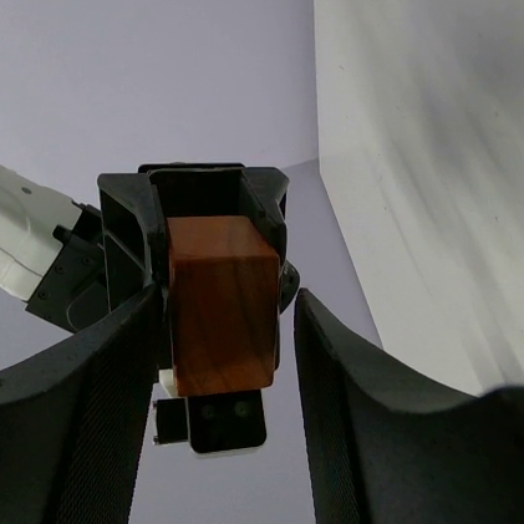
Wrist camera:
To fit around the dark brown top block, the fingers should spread 3.1 cm.
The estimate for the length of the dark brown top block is 5.5 cm.
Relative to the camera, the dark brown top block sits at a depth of 13.5 cm.
